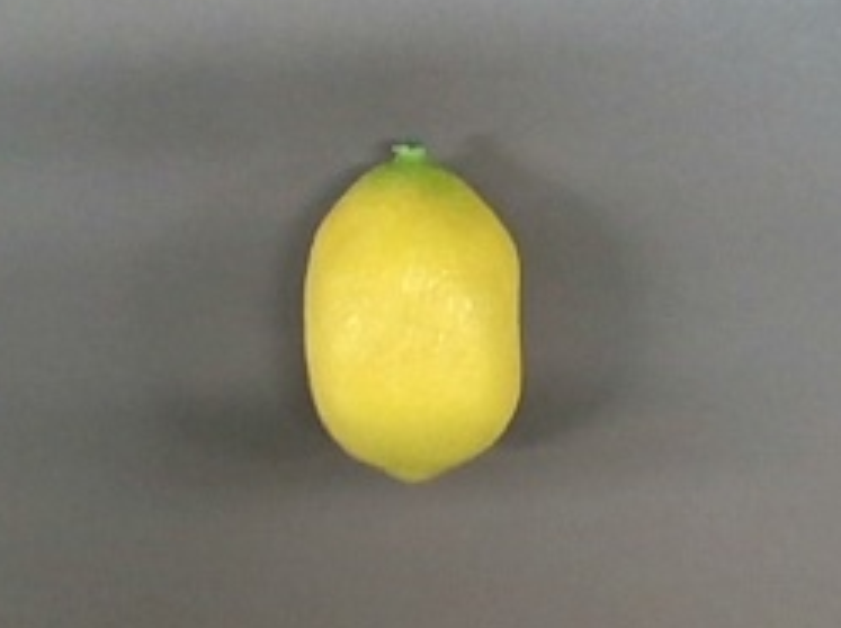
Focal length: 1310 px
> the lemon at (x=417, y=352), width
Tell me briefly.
A gripper closing on the lemon at (x=417, y=352) needs an opening of about 5.7 cm.
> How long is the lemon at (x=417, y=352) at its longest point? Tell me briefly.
Measured end to end, the lemon at (x=417, y=352) is approximately 9.4 cm.
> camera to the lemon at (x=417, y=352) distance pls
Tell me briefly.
From the lens, the lemon at (x=417, y=352) is about 34.1 cm away.
